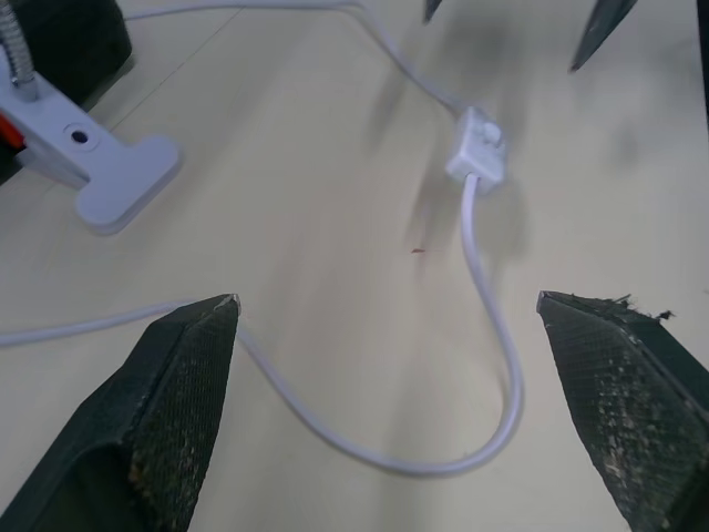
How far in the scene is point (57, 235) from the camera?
0.247m

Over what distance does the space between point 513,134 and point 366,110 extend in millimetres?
105

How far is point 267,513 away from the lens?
16.5 centimetres

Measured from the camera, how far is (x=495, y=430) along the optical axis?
18.9cm

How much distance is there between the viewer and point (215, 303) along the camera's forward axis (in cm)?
9.3

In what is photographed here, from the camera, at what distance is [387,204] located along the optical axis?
266mm

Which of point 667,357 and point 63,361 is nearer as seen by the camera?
point 667,357

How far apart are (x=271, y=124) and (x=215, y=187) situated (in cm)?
6.7

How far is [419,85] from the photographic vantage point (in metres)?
0.331

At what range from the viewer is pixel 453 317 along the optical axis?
0.222m

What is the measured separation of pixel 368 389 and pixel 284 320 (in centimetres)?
5.4

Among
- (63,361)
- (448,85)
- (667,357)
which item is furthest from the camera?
(448,85)

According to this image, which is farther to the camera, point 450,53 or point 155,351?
point 450,53

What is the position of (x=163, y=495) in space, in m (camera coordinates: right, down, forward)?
(-0.028, 0.034, 0.064)

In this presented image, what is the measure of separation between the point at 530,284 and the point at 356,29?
271 millimetres

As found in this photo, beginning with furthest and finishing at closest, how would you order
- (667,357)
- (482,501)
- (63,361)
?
1. (63,361)
2. (482,501)
3. (667,357)

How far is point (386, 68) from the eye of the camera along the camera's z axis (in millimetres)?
343

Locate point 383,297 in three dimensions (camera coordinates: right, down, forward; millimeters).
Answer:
(15, 16, 229)

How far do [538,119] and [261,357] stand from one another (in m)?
0.252

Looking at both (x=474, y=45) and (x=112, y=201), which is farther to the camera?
(x=474, y=45)

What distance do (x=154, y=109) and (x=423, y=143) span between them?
0.636 ft

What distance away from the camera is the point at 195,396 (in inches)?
2.97

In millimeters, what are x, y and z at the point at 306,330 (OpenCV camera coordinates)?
(-24, 31, 216)
